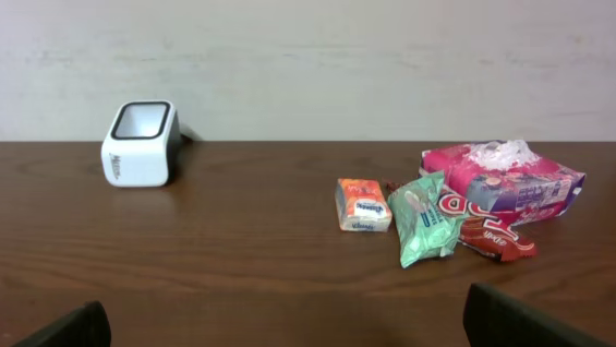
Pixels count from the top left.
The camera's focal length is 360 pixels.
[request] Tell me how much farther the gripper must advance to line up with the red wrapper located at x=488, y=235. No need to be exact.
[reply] About 23 cm.
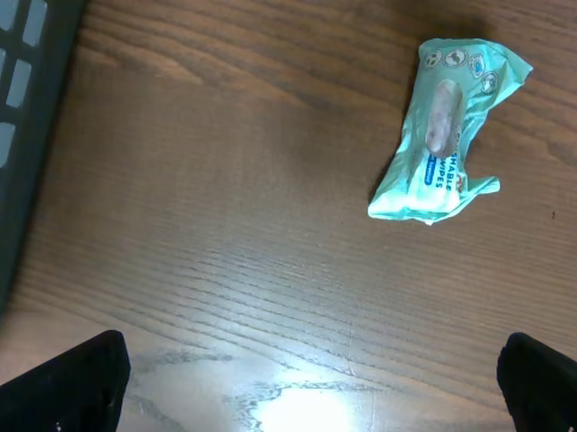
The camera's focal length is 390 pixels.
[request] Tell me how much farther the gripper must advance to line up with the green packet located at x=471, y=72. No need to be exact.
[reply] About 17 cm.
